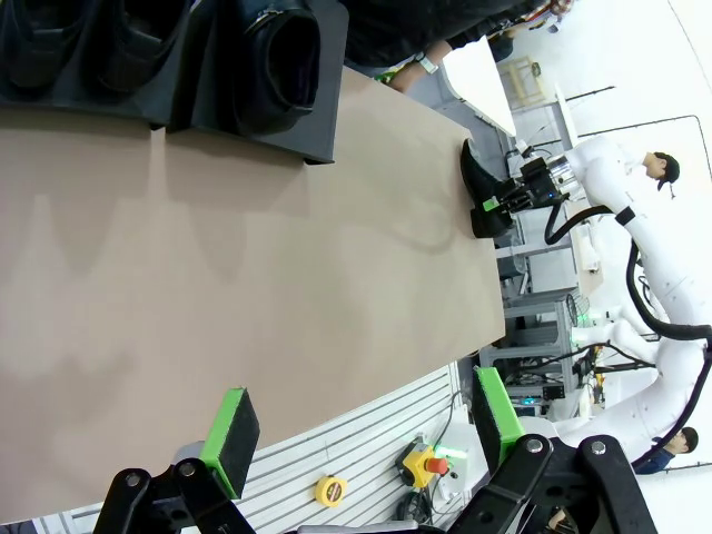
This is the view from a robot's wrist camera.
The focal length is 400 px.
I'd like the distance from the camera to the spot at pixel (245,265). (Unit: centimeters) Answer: 48.3 centimeters
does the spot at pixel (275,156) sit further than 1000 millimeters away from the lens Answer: no
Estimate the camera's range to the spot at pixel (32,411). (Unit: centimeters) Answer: 26.8 centimeters
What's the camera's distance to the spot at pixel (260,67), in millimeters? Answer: 349 millimeters
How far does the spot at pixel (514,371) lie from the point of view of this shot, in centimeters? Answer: 272.6 centimeters
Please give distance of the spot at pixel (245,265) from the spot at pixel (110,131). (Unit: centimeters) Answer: 22.8 centimeters
